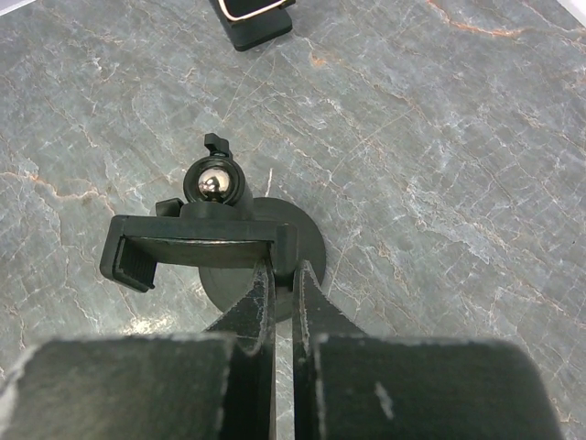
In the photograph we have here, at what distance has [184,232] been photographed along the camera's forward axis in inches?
5.21

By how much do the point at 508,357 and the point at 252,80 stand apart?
388 mm

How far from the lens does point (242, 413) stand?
43 mm

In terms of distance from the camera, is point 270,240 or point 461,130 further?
point 461,130

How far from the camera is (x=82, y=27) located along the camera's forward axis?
0.415 metres

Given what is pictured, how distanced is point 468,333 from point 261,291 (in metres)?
0.255

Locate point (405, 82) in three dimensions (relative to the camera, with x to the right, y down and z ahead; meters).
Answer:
(0.118, -0.144, 0.370)

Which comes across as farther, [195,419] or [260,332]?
[260,332]

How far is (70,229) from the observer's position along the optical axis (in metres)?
0.341

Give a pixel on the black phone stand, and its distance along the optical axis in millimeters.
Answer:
(212,241), 131 millimeters

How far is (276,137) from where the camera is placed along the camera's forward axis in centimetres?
35.8

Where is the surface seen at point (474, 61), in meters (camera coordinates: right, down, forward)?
(0.193, -0.167, 0.373)

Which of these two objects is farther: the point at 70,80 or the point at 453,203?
the point at 70,80

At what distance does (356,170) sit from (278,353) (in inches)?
11.53

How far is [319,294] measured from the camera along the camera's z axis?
10.6 cm

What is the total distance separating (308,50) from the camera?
0.388 meters

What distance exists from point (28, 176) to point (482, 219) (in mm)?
445

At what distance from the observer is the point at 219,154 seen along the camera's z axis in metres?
0.163
